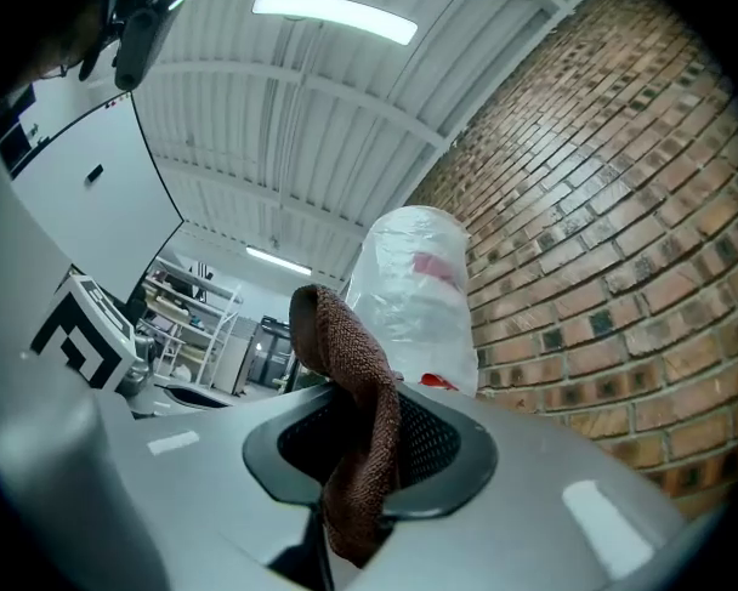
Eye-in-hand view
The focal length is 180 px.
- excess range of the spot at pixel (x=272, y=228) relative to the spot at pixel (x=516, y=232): 237 cm.
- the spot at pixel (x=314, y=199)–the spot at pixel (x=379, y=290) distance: 247 cm.
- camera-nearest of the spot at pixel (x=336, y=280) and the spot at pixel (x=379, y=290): The spot at pixel (x=379, y=290).
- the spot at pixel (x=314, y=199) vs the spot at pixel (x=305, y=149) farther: The spot at pixel (x=314, y=199).
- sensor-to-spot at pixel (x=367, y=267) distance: 36 cm.
